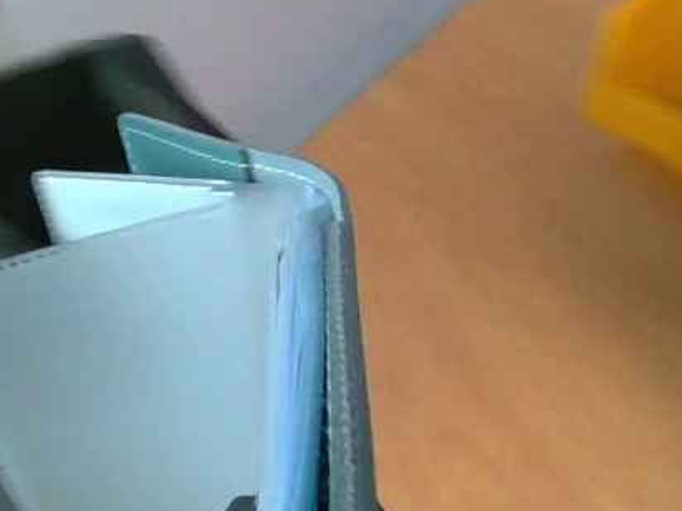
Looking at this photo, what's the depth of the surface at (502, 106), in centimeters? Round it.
55 cm
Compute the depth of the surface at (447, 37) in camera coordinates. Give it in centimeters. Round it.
64 cm
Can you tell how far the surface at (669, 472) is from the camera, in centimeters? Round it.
34 cm
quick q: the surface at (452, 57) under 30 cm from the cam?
no
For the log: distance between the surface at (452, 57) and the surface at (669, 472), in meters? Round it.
0.41 m
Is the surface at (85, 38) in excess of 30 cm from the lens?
yes
